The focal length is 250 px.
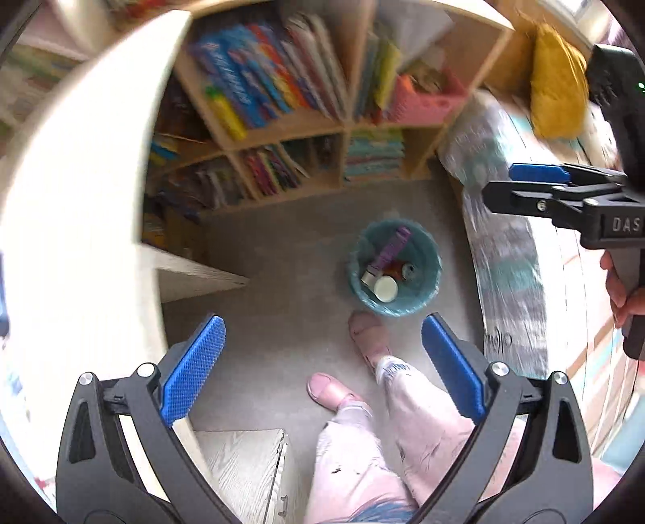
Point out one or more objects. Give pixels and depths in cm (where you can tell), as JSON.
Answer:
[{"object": "yellow cushion", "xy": [558, 81]}, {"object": "wooden bookshelf", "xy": [290, 133], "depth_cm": 53.0}, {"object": "purple box", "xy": [390, 252], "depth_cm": 71.5}, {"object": "white round lid", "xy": [386, 287], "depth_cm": 72.0}, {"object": "patterned cover", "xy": [504, 250], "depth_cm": 56.8}, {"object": "desk", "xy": [81, 202]}]

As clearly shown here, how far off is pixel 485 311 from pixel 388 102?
2.314ft

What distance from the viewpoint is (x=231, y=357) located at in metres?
0.782

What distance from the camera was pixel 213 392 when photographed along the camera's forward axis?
0.752m

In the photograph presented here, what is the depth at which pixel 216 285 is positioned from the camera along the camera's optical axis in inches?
25.10

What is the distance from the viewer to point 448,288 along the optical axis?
2.809 ft

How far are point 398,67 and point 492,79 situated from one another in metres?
0.435

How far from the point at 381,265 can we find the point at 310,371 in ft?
1.426

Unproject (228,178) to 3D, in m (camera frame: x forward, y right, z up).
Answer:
(0.683, -0.283, 0.221)

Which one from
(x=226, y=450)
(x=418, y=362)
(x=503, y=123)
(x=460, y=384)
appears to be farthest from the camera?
(x=418, y=362)

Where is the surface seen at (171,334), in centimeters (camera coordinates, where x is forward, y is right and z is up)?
(78.2, -57.8, -31.4)

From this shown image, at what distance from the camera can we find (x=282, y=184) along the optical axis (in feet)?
2.749

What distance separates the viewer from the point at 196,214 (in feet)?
2.753

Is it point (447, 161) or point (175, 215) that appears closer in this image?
point (175, 215)

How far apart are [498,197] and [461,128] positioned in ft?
2.268

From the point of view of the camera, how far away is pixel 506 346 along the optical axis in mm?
573

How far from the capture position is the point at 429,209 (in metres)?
0.910
